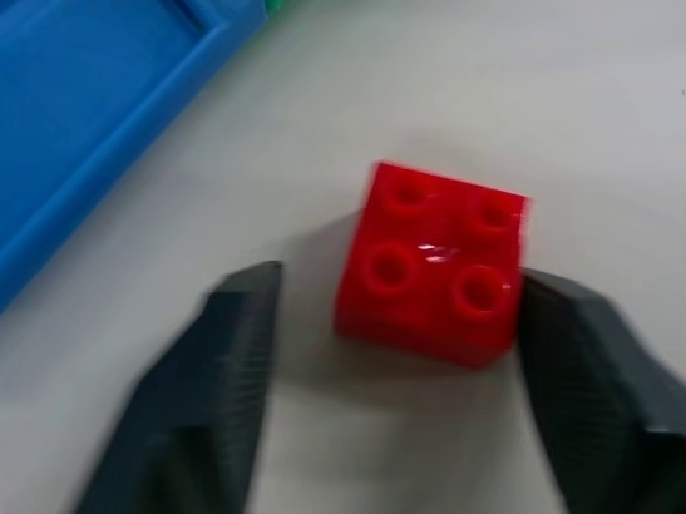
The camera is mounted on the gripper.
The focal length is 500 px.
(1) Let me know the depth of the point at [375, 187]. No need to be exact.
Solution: 10 cm
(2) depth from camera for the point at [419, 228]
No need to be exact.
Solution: 9 cm
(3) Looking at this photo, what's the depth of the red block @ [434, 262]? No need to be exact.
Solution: 9 cm
